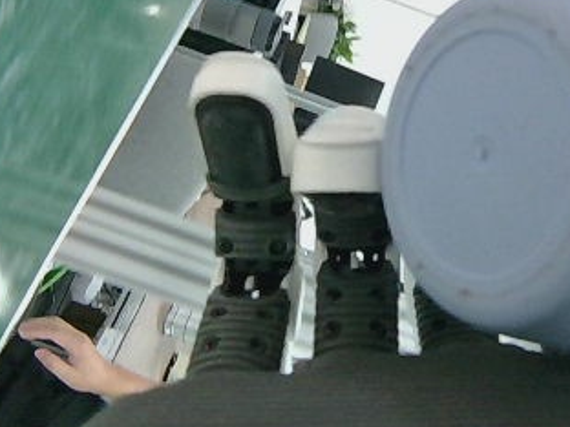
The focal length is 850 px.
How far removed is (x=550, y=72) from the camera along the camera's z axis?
0.387 feet

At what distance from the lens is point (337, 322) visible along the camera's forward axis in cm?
18.2

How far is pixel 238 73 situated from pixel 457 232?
0.062 meters

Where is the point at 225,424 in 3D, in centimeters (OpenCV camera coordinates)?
(-0.6, 2.1, 8.7)

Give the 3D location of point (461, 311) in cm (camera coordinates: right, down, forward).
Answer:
(2.8, 1.6, 13.4)

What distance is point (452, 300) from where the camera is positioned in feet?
0.446

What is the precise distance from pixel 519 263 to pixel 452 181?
0.064 feet

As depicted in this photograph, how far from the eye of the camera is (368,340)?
182mm

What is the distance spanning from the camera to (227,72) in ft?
0.574

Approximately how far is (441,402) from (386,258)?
0.108m

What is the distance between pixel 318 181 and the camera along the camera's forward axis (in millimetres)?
175

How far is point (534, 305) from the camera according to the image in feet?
0.397

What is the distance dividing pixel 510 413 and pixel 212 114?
10.8 cm

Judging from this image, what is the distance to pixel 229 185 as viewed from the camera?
7.35 inches

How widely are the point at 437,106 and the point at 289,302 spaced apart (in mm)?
72

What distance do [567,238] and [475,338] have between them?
3.7cm

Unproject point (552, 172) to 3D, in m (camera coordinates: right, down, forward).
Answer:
(0.039, -0.006, 0.119)

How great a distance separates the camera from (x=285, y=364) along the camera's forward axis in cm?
19.7
